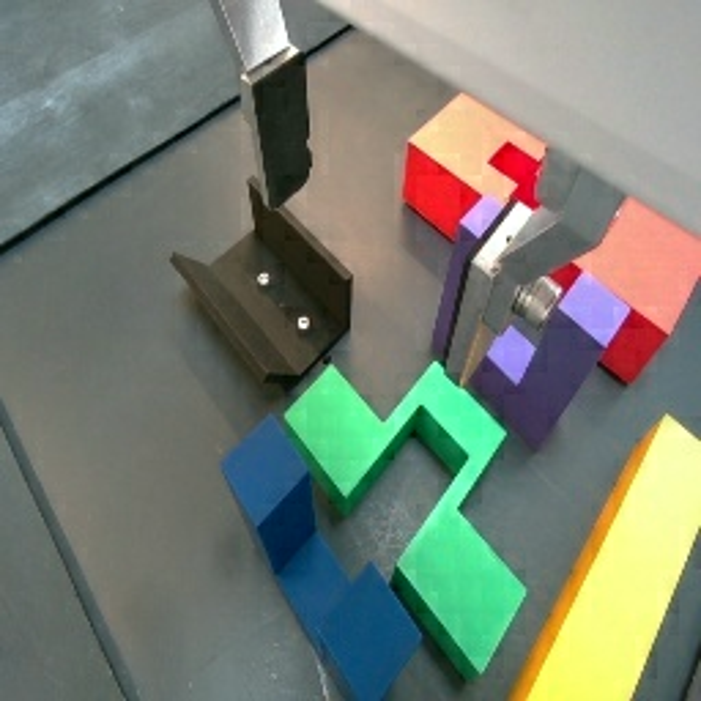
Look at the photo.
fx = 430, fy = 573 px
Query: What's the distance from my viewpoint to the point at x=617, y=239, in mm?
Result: 324
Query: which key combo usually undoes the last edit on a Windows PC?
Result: Ctrl+Z
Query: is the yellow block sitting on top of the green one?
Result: No, it's off to the side.
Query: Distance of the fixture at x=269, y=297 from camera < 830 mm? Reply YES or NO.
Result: YES.
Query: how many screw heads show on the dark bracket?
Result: Two screw heads are visible on it.
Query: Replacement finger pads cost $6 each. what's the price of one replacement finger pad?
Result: $6
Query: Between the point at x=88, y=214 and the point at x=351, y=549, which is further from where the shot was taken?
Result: point at x=88, y=214
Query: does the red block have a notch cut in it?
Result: Yes, there's a notch in the red block.
